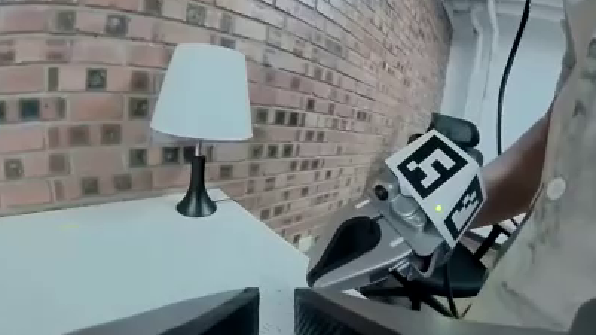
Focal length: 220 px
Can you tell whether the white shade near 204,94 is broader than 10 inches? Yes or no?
No.
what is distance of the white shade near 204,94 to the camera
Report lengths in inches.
~14.5 inches.
